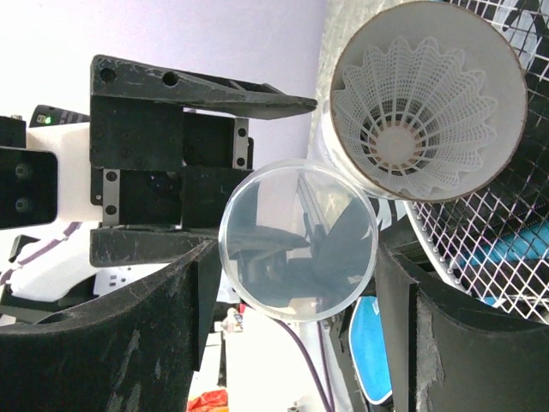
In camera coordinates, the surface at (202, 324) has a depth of 0.122 m.
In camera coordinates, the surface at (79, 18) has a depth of 0.621 m.
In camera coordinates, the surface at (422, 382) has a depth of 0.081 m.
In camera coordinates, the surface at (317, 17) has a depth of 0.648 m.
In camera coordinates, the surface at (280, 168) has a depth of 0.141 m.
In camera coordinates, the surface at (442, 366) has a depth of 0.068 m.
